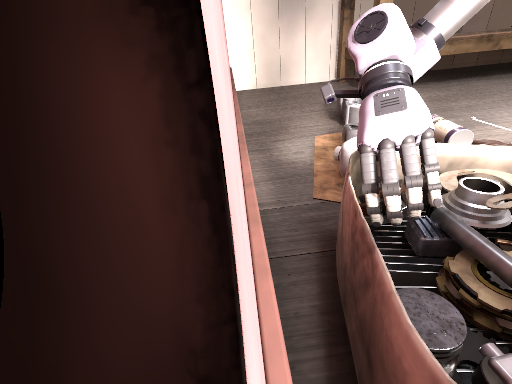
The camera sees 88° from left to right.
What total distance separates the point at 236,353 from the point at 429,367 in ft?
0.345

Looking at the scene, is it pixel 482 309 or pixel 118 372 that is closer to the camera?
pixel 118 372

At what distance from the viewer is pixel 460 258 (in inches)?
10.81

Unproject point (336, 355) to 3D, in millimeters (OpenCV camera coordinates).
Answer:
(93, 189, 307)

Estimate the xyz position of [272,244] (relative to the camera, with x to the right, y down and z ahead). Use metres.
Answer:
(0.030, 0.095, 0.482)

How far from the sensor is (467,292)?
0.803ft

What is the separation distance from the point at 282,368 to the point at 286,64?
7.013 ft

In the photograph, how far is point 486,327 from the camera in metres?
0.230

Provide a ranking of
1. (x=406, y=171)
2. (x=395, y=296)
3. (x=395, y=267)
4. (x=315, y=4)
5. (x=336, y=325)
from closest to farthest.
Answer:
(x=395, y=296) → (x=406, y=171) → (x=395, y=267) → (x=336, y=325) → (x=315, y=4)

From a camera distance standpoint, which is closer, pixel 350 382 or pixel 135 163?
pixel 135 163

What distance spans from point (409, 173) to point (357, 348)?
183 millimetres

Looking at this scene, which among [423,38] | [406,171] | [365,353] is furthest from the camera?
[423,38]

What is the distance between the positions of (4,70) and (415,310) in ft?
0.812

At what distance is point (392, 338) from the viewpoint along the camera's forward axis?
0.177 m

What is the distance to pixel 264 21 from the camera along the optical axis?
1843 millimetres

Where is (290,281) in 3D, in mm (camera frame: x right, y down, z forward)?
(53, 137, 405)

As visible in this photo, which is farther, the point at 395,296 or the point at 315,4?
the point at 315,4

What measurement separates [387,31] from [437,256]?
283 millimetres

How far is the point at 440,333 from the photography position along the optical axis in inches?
7.17

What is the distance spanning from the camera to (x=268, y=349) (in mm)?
151

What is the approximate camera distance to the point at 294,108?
54.47 inches

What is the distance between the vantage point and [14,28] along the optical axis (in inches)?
0.66

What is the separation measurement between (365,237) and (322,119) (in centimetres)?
100.7
